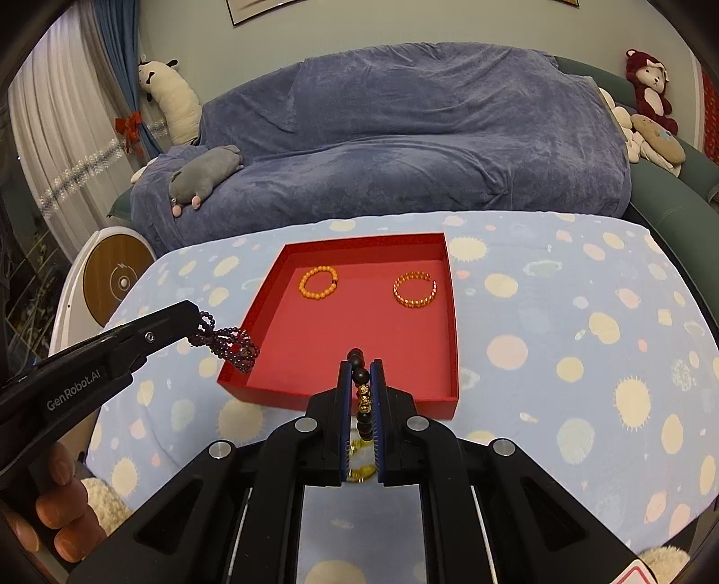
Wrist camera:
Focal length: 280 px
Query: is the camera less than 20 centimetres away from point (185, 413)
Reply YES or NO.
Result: NO.
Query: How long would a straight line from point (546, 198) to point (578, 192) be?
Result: Looks like 148 millimetres.
